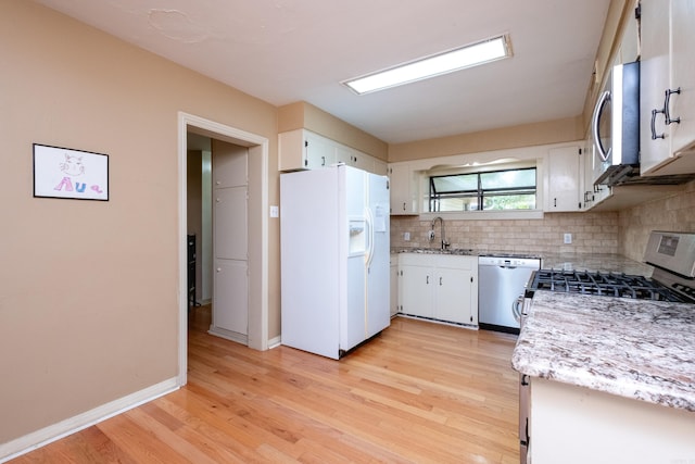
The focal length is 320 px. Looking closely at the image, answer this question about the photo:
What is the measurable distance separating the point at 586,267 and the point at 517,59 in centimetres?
161

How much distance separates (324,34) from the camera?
6.69ft

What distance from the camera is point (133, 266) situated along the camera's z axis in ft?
7.05

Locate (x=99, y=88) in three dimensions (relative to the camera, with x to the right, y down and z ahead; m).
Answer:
(-1.56, -0.90, 1.99)

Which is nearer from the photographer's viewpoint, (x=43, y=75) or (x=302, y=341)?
(x=43, y=75)

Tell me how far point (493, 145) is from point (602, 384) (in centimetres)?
381

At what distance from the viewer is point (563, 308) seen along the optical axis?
120 centimetres

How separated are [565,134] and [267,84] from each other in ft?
10.6

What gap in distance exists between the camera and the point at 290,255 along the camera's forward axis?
10.4 feet

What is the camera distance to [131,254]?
2.14m

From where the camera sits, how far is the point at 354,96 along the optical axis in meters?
3.00

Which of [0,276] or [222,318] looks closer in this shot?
[0,276]

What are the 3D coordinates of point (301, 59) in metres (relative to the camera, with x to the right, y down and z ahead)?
(-0.34, -1.27, 2.34)

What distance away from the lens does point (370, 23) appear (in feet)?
6.36

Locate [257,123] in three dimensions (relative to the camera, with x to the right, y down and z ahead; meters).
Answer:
(-0.86, -1.04, 3.04)

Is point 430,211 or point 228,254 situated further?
point 430,211

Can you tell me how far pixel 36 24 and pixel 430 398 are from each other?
3284 millimetres

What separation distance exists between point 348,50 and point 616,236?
348 centimetres

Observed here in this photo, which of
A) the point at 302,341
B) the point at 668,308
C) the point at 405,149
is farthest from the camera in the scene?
the point at 405,149

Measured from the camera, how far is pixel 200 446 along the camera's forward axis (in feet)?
5.74

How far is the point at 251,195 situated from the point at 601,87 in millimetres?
2914

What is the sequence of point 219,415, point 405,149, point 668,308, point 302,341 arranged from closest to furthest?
1. point 668,308
2. point 219,415
3. point 302,341
4. point 405,149

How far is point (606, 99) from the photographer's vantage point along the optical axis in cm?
128
